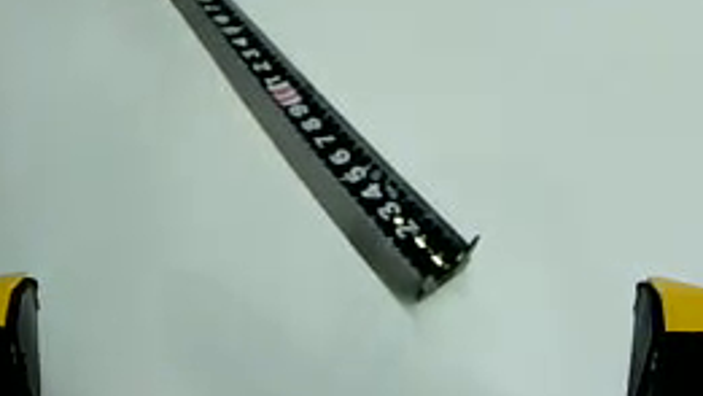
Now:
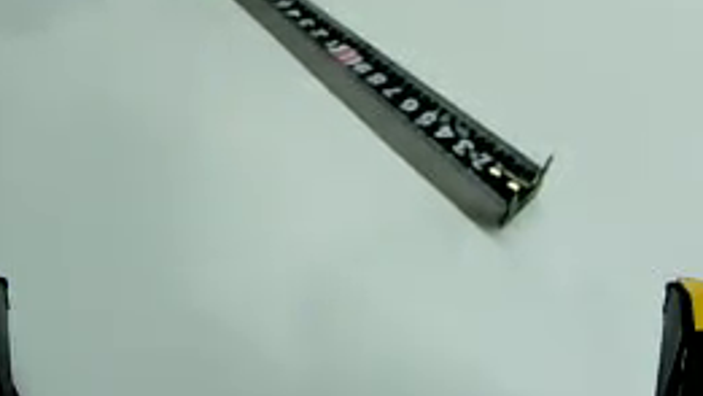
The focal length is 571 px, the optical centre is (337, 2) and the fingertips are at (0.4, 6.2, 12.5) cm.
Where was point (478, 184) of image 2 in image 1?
[398, 256]
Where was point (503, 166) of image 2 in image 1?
[429, 237]
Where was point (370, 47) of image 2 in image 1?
[310, 86]
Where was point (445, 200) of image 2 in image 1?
[368, 268]
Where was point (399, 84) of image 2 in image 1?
[334, 132]
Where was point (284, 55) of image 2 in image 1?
[227, 85]
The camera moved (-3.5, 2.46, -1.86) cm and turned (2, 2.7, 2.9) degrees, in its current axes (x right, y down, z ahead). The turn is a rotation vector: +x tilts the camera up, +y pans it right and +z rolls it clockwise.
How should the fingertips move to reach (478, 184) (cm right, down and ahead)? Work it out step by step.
Same point in image 1: (398, 256)
Lens distortion: large, but it has little effect on this depth
With the camera's turn undone = (398, 256) rotated by (-2, -2.7, -2.9) degrees = (385, 276)
Disparity in x = 385 − 478 = -93 px
Pixels from centre = 385 − 337 = 48 px
Depth = (focal length × move right − pixels from centre × move ahead) ÷ disparity = (571 × (-3.5) − 48 × (-1.86)) ÷ (-93) = (-1998.5 − (-89.28)) ÷ (-93) = -1909.22 ÷ (-93) = 20.5 cm
Right of the camera ≈ 5.4 cm
Down from the camera ≈ 6.9 cm
Offset = (right, down, depth) − fingertips = (5.4, 6.9, 20.5) − (0.4, 6.2, 12.5) = (5.0, 0.7, 8.0) cm
Between the fingers? no
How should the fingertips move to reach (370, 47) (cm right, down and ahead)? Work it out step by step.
Same point in image 1: (310, 86)
Lens distortion: small
With the camera's turn undone = (310, 86) rotated by (-2, -2.7, -2.9) degrees = (288, 109)
Disparity in x = 288 − 370 = -82 px
Pixels from centre = 288 − 337 = -49 px
Depth = (focal length × move right − pixels from centre × move ahead) ÷ disparity = (571 × (-3.5) − (-49) × (-1.86)) ÷ (-82) = (-1998.5 − 91.14) ÷ (-82) = -2089.64 ÷ (-82) = 25.5 cm
Right of the camera = (x − centre x) × depth ÷ focal length = (370 − 337) × 25.5 ÷ 571 = 1.5 cm
Down from the camera = (y − centre y) × depth ÷ focal length = (47 − 2) × 25.5 ÷ 571 = 2.0 cm
Offset = (right, down, depth) − fingertips = (1.5, 2.0, 25.5) − (0.4, 6.2, 12.5) = (1.1, -4.2, 13.0) cm
Between the fingers? no
